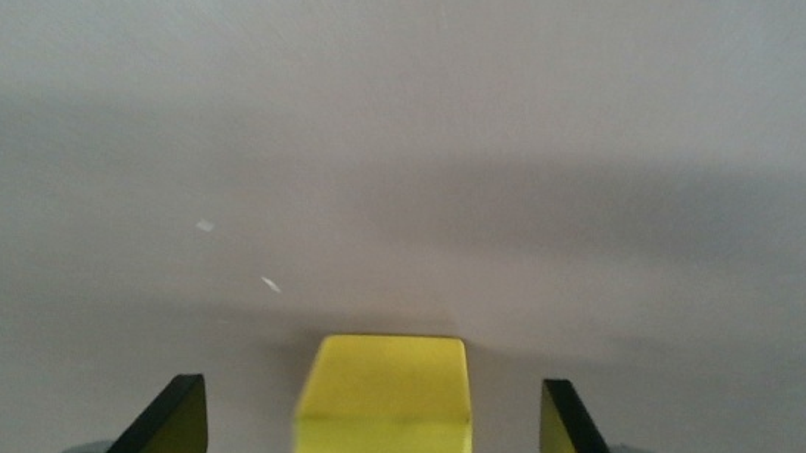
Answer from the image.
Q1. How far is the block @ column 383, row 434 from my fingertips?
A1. Distance from the claw tips to the block @ column 383, row 434 is estimated at 0.016m.

